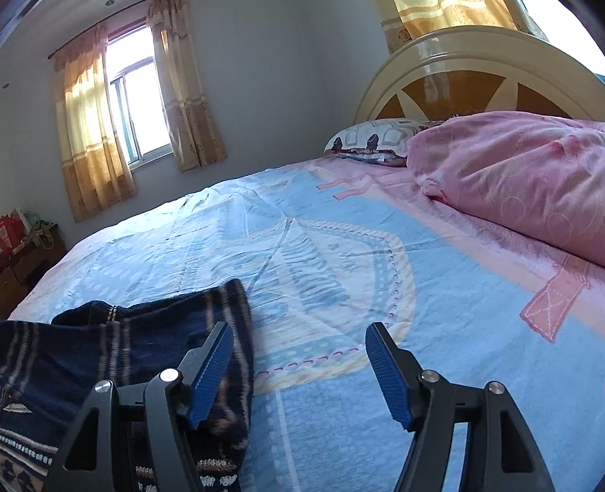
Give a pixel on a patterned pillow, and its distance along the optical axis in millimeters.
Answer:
(380,138), 782 millimeters

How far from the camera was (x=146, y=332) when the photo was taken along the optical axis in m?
0.217

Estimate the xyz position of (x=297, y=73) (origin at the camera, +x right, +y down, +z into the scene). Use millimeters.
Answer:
(-37, -1533, 1804)

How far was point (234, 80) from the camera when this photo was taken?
1.683 m

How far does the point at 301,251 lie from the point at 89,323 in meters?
0.318

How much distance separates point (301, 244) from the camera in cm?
36.3

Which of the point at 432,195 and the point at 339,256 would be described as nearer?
the point at 339,256

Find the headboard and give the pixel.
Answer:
(475, 73)

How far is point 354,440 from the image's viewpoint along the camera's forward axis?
11.2 cm

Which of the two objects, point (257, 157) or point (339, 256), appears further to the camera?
point (257, 157)

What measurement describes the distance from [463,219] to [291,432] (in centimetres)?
37.2

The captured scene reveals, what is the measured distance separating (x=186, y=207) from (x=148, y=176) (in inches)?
52.30

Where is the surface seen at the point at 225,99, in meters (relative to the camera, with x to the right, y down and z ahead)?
(-0.622, -1.230, 1.723)

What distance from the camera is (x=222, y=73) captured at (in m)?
1.634

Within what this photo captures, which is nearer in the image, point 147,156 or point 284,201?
point 284,201

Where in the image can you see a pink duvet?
(527, 173)

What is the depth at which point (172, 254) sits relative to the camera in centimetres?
44.8

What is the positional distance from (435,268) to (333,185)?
1.400ft

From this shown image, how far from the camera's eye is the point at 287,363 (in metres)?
0.180

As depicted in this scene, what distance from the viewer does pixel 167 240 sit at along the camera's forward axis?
532mm
